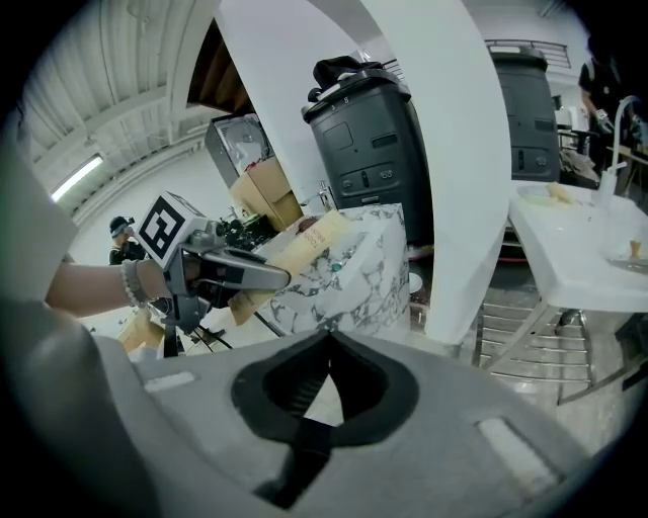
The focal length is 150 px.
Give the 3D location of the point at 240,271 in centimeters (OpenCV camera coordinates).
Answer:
(-9.9, 1.9, 16.1)

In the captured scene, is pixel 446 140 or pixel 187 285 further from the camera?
pixel 446 140

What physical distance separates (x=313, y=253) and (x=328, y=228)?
0.043m

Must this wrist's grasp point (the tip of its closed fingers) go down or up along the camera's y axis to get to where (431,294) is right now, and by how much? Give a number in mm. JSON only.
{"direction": "down", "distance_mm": 118}

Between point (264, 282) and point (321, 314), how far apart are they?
3.68 inches

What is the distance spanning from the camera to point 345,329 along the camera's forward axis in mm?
254

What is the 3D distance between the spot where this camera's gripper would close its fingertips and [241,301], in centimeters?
14.6

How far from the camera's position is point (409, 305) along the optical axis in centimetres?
69.4

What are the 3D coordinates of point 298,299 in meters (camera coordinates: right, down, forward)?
(-0.100, 0.156, 0.517)

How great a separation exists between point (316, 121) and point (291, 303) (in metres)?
0.931

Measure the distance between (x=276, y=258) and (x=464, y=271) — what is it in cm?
58.4

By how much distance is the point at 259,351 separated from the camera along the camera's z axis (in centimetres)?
7.1

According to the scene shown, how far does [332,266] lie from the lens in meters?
0.606

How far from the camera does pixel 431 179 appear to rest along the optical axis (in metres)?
0.337

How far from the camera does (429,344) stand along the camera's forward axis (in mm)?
723

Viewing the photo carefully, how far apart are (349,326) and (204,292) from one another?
240 mm

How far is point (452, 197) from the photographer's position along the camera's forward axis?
32.9cm

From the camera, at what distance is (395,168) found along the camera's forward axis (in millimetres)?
647

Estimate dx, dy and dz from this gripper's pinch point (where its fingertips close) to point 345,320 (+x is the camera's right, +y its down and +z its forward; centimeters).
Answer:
(4.0, 6.0, 14.6)

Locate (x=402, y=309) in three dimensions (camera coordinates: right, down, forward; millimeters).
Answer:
(314, 224, 579)

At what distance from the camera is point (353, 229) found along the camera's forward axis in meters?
0.505

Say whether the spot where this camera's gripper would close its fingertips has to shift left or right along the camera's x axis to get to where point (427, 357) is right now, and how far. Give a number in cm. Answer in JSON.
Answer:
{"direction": "right", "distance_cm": 5.8}

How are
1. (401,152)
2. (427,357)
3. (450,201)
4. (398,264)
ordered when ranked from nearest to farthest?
(427,357) → (450,201) → (398,264) → (401,152)

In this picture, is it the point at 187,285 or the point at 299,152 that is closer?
the point at 187,285

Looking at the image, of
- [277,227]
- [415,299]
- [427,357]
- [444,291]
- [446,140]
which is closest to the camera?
[427,357]

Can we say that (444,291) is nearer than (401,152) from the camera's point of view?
Yes

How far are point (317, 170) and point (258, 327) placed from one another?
148.7 centimetres
